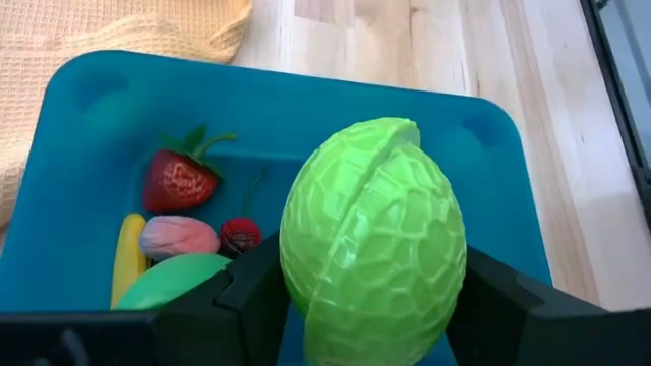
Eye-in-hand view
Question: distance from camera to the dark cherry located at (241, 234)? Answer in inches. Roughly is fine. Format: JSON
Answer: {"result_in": 6}

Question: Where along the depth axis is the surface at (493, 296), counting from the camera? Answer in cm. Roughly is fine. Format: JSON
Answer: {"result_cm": 7}

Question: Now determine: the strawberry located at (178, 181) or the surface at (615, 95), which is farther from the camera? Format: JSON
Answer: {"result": "surface at (615, 95)"}

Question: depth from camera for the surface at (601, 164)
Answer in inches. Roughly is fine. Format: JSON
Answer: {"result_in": 10}

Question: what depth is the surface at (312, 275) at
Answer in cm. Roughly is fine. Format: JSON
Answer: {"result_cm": 7}

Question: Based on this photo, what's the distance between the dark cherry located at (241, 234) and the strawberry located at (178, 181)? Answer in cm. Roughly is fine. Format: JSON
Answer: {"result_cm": 4}

